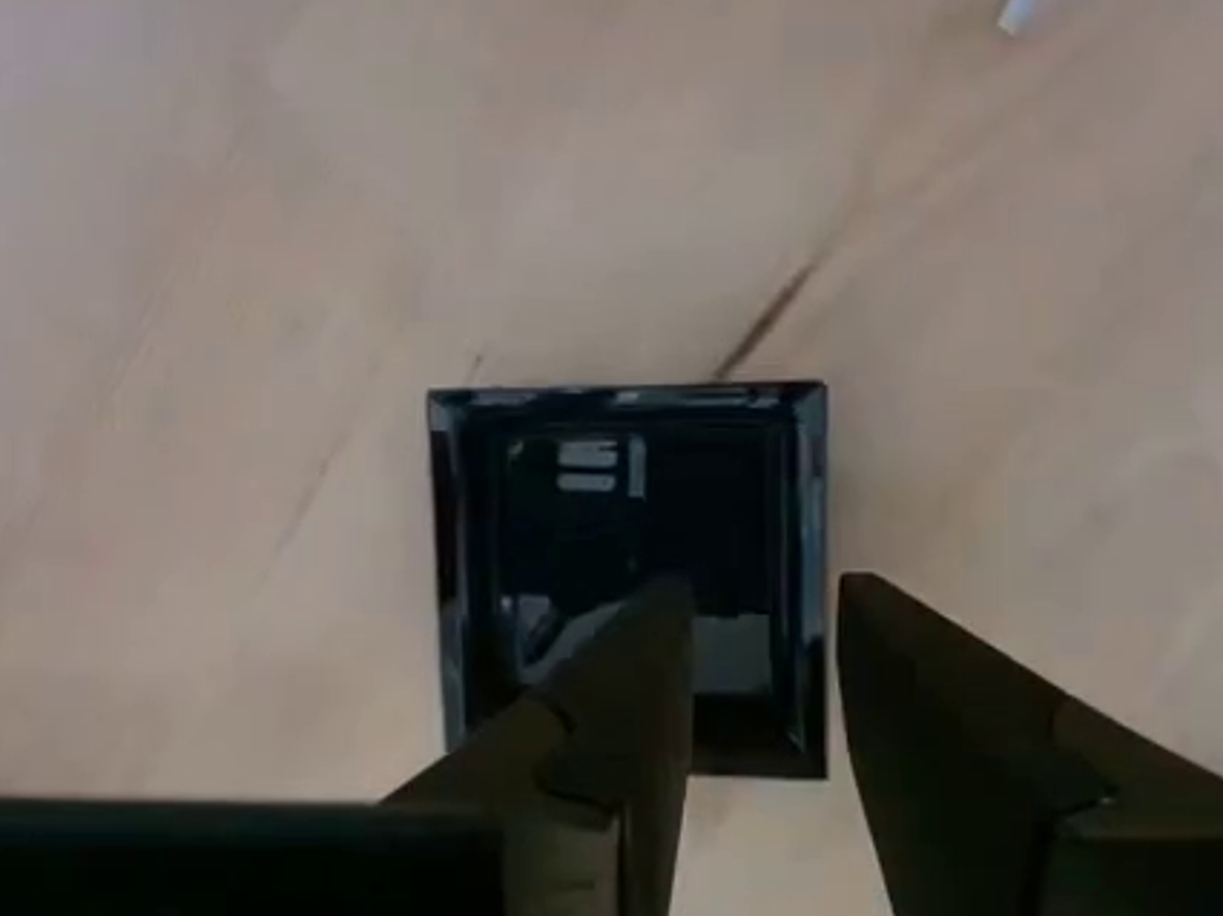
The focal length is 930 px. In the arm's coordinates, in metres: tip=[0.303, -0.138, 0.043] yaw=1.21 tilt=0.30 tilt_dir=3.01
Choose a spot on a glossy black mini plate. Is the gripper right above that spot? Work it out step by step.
Glossy black mini plate: at (612, 486)
Where the gripper would land: (730, 559)
Gap right in the image ~ -0.018 m
Gap up in the image ~ 0.011 m
Image right, in the arm's axes = (cos(yaw), sin(yaw)) = (cos(1.21), sin(1.21)) = (0.353, 0.936)
Image up, in the arm's axes = (-sin(yaw), cos(yaw)) = (-0.936, 0.353)
Move = gap right * image right + gap up * image up = -0.018 * (0.353, 0.936) + 0.011 * (-0.936, 0.353) = (-0.017, -0.013) m
Target = tip + move = (0.303, -0.138) + (-0.017, -0.013) = (0.286, -0.151) m
Distance to move = sqrt((-0.017)**2 + (-0.013)**2) = 0.021 m
Lined up (within 0.02 m)? 0.021 >= 0.02, so no
